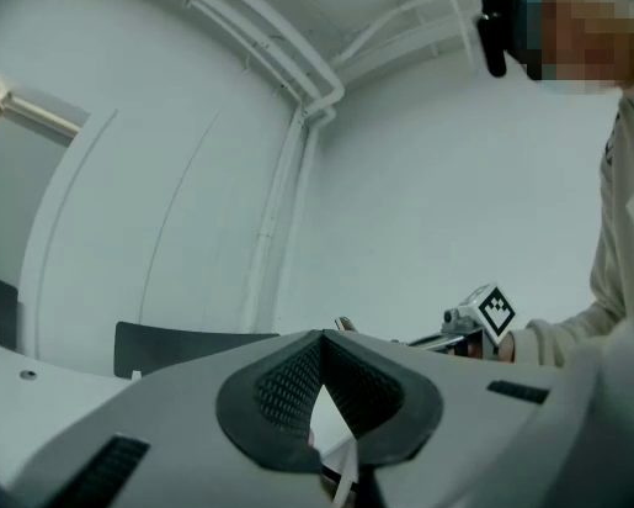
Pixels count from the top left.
The photo places pixel column 424, row 148 at a depth of 107.9 centimeters.
The z-distance from the camera to pixel column 317, row 297 is 122.6 centimeters.
The camera's distance to pixel column 356, row 86 is greater than its distance to pixel column 276, row 280 by 42.1 centimeters.
The segment joining pixel column 276, row 280 and pixel column 317, row 297 has a length of 29.4 centimeters.
The camera sees pixel column 206, row 184 at a depth of 87.4 centimeters.
Looking at pixel column 314, row 319 and pixel column 351, row 152, the one further back is pixel column 351, row 152.
